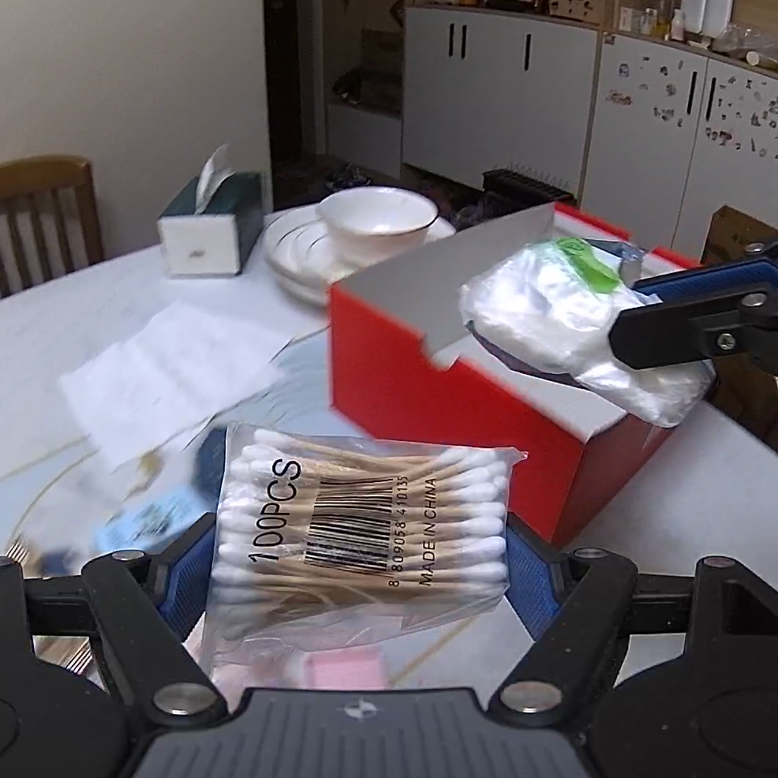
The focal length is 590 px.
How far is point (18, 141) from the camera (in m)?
1.030
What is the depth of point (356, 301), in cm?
38.4
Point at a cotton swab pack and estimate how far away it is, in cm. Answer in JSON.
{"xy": [345, 542], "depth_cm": 13.3}
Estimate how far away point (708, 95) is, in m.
1.511
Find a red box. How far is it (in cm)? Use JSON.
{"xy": [582, 439], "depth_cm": 27.8}
